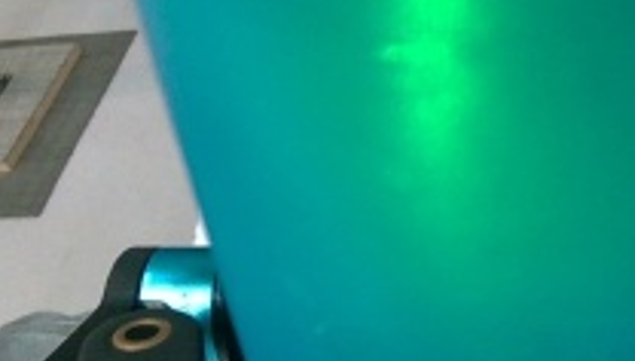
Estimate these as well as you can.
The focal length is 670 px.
The point at column 83, row 188 lies at roughly 1.3 meters from the camera.
Seen from the camera, the point at column 83, row 246 lies at a depth of 1.2 meters.
Of the point at column 35, row 273 and the point at column 114, row 108, the lower depth value goes to the point at column 35, row 273.
From the viewpoint of this photo, the point at column 68, row 35 is 1.7 meters away.
Comparing the point at column 477, row 71 and the point at column 10, row 169, the smaller distance from the camera belongs to the point at column 477, row 71.
